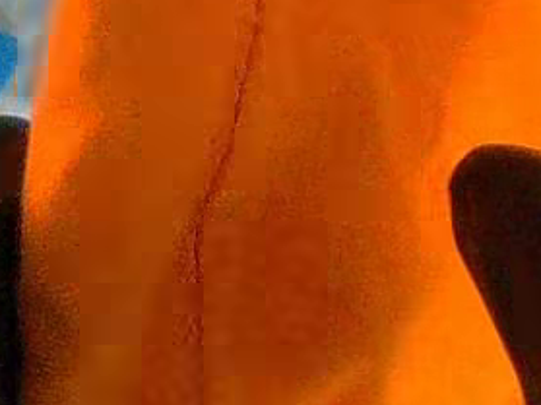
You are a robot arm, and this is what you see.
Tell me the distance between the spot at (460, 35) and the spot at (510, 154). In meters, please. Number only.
0.032
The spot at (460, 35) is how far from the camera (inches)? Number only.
4.8
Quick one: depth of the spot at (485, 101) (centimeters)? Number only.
13.0
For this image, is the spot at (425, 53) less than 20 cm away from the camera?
Yes.
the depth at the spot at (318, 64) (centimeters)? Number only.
9.5
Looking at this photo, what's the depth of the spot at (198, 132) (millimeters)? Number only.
80
